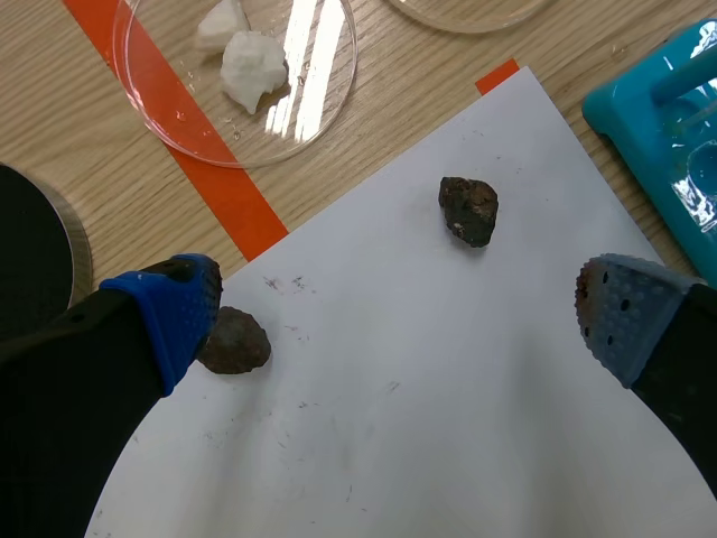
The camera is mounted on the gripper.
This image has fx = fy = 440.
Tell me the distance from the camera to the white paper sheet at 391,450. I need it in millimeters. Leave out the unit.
176
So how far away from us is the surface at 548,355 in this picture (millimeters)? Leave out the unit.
177
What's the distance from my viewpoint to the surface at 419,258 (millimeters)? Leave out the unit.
176
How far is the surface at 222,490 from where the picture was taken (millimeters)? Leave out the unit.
174
